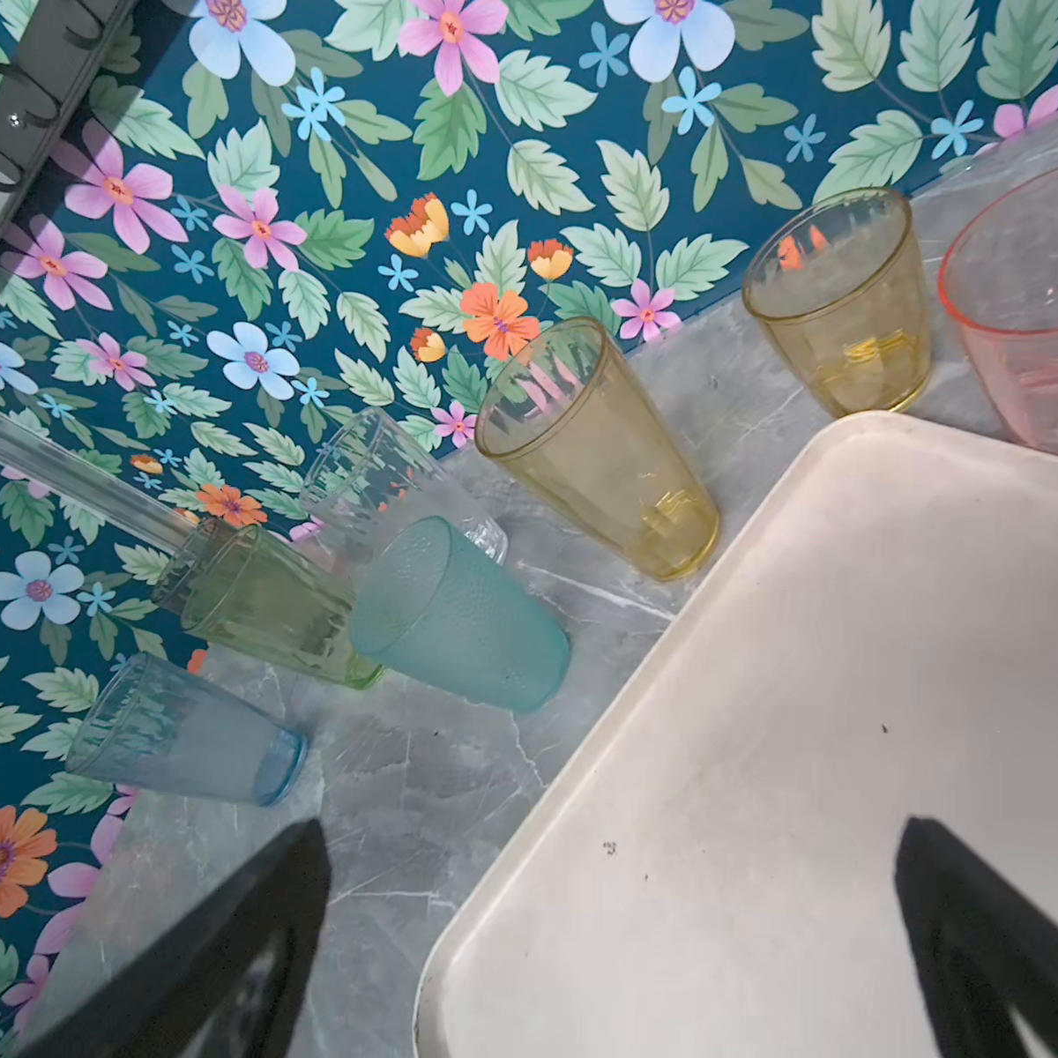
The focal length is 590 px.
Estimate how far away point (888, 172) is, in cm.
43.8
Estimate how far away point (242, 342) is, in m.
0.60
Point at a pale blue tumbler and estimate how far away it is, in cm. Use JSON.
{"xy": [449, 622], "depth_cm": 30.3}
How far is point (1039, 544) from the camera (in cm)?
25.0
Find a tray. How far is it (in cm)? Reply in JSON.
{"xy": [989, 637], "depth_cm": 24.3}
